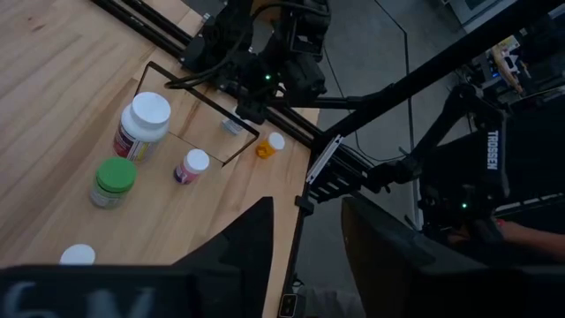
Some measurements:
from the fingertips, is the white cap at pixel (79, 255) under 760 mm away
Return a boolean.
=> true
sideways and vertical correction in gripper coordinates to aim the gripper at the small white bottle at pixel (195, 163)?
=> left by 157 mm, down by 107 mm
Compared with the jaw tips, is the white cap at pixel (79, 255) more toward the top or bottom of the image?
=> bottom
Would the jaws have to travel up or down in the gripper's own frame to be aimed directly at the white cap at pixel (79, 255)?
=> down
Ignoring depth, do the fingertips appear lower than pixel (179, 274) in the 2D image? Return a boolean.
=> false
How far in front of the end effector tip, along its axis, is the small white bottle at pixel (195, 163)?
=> 342 mm
